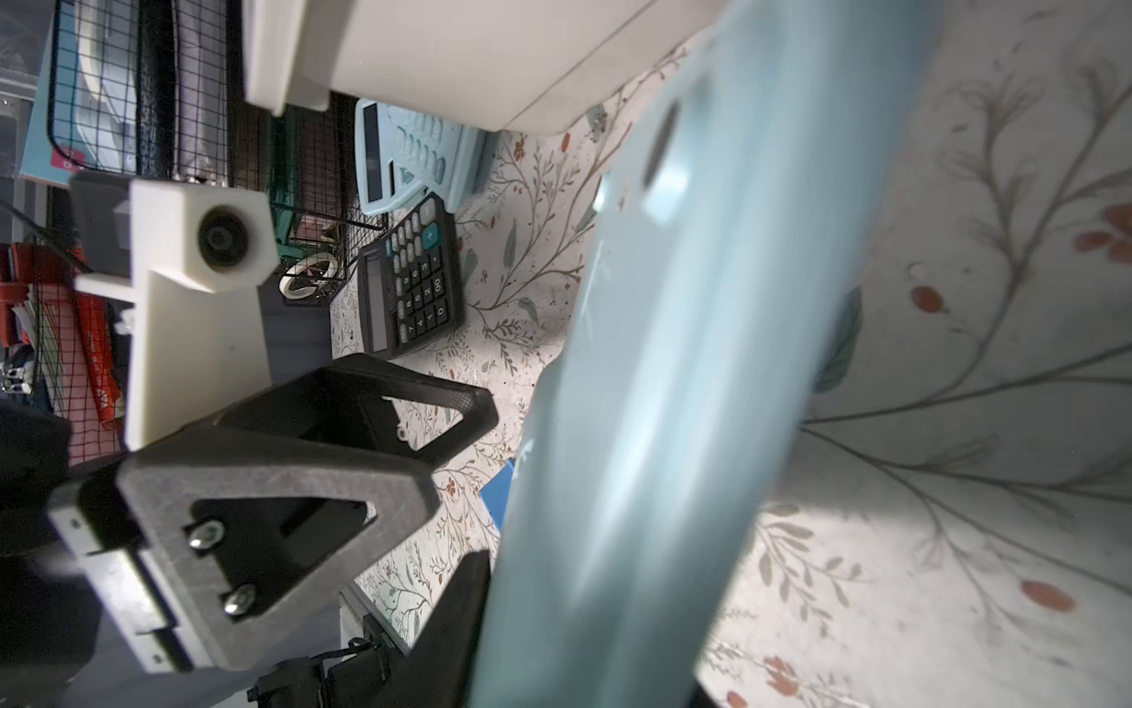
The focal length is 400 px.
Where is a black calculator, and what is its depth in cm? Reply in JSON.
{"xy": [410, 298], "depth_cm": 37.3}
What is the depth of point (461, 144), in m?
0.274
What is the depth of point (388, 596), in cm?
51.4
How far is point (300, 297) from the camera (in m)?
0.672
